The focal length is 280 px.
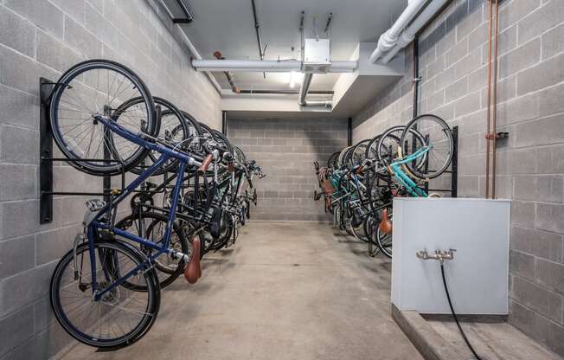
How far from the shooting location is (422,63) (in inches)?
124

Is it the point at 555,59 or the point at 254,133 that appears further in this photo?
the point at 254,133

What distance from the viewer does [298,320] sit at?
198 centimetres

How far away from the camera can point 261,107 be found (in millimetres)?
5754

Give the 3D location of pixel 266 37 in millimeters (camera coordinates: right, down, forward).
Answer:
(-193, -1817, 3529)

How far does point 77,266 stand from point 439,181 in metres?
3.10

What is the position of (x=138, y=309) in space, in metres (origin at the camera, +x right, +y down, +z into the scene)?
(-1.11, 1.00, 2.13)

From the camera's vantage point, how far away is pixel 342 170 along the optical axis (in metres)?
4.12

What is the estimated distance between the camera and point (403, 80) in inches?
145

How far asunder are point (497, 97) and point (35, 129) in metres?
2.95

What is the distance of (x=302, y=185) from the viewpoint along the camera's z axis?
6.53 m

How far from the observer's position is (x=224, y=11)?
3016 mm

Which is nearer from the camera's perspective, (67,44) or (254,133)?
(67,44)

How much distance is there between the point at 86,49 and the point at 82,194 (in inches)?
38.4

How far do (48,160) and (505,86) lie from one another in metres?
2.93

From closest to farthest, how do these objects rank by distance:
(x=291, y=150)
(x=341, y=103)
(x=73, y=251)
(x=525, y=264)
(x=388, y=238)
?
(x=73, y=251) < (x=525, y=264) < (x=388, y=238) < (x=341, y=103) < (x=291, y=150)

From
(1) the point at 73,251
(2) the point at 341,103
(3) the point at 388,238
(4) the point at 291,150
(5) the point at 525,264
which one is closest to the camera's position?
(1) the point at 73,251

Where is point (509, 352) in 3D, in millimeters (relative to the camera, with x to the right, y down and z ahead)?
(1327, 1004, 1608)

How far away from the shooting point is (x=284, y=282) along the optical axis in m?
2.66

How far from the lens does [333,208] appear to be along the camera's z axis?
4.89 metres

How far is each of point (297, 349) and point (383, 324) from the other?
0.68m

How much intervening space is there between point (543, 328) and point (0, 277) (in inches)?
115
